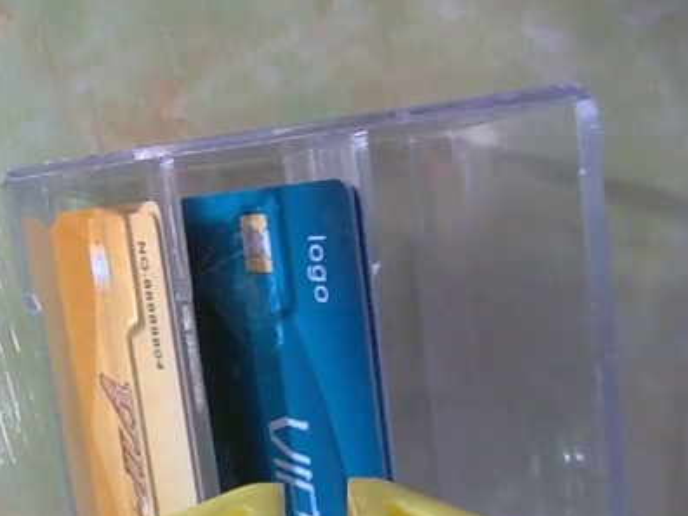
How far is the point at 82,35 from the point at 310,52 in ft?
0.185

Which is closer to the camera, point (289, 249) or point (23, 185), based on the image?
point (289, 249)

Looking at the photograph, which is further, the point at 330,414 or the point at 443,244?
the point at 443,244

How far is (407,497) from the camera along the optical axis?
84mm

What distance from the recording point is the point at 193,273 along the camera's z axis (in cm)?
14.0

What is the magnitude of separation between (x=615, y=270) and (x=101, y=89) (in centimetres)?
13.2

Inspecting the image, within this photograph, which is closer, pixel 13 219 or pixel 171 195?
pixel 171 195

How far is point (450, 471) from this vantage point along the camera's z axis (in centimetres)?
17.2

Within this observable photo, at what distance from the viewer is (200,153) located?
16.3 cm

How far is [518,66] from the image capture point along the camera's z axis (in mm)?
159

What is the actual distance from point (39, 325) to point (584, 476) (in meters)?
0.143

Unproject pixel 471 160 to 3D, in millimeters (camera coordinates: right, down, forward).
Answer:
(30, -23, 162)

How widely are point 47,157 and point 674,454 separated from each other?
0.171 meters

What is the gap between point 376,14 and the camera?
15.9 centimetres

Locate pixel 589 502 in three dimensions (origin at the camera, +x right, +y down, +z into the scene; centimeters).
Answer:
(6.1, 6.1, 17.2)

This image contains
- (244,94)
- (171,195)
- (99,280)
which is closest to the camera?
(171,195)

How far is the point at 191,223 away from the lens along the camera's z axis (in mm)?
138

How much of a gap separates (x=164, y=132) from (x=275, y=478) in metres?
0.086

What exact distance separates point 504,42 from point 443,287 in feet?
0.194

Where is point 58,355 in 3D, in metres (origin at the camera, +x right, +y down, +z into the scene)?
(-0.074, 0.025, 0.171)

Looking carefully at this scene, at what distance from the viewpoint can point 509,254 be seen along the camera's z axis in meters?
0.164

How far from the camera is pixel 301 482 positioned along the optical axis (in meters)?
0.128

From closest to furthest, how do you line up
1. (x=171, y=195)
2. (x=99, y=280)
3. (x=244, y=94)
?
(x=171, y=195) → (x=99, y=280) → (x=244, y=94)
